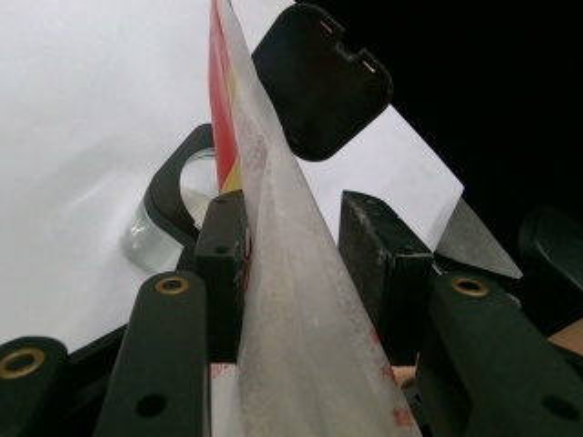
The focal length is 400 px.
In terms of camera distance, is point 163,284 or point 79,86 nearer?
point 163,284

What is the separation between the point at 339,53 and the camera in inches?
7.97

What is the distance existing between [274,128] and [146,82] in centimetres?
23.0

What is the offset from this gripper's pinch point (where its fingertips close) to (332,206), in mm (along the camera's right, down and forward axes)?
(38, -13, 260)

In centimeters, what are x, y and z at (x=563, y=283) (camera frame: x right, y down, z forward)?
(23.8, 5.7, 36.9)

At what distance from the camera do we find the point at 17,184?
0.767 feet

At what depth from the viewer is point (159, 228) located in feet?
0.670

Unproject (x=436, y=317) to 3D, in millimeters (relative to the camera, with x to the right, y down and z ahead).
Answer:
(26, 18, 74)

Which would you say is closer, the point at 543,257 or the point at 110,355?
the point at 110,355

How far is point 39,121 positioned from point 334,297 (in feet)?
0.872

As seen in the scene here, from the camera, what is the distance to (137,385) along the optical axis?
5.1cm

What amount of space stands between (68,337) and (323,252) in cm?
20.3

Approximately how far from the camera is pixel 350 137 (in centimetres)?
22.9

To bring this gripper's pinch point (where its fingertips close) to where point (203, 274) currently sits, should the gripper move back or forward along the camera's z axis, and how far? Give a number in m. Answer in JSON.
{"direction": "back", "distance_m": 0.033}

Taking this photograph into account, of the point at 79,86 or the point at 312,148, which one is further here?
the point at 79,86

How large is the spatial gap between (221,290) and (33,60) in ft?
0.932

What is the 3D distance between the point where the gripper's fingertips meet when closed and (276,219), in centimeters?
1.9

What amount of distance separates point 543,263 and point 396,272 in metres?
0.350

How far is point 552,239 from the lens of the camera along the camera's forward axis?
14.96 inches

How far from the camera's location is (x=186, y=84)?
332 millimetres

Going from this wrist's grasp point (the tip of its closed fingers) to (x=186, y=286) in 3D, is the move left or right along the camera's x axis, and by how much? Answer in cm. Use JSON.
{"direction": "left", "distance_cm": 1.9}

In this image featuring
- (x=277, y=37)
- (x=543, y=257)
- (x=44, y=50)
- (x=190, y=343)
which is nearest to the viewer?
(x=190, y=343)

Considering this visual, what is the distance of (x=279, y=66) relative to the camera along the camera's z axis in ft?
0.691

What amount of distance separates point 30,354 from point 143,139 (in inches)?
10.24

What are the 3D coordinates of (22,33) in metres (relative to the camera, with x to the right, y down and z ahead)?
(-0.195, -0.135, 0.269)

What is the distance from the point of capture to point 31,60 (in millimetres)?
266

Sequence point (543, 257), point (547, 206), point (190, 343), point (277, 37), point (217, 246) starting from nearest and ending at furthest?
point (190, 343)
point (217, 246)
point (277, 37)
point (543, 257)
point (547, 206)
